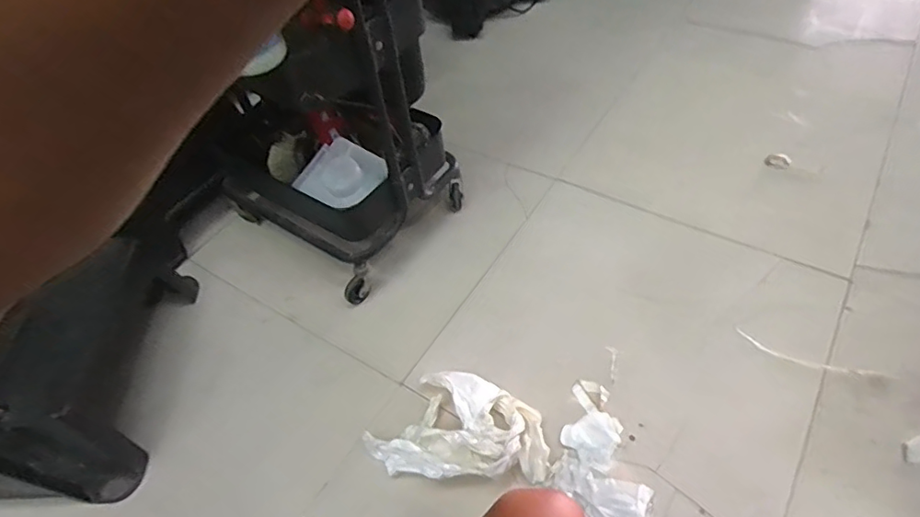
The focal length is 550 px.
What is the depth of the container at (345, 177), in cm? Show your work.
Endpoints: (315, 153), (377, 188)
True span ≈ 13.6 cm
Span in pixels = √((377 − 315)² + (188 − 153)²) = 71 px
Depth = focal length × true span ÷ span in pixels = 550 × 13.6 ÷ 71 = 105.4 cm
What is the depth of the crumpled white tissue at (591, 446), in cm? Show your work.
Endpoints: (560, 441), (621, 441)
True span ≈ 9.8 cm
Span in pixels = 621 − 560 = 61 px
Depth = focal length × true span ÷ span in pixels = 550 × 9.8 ÷ 61 = 88.4 cm
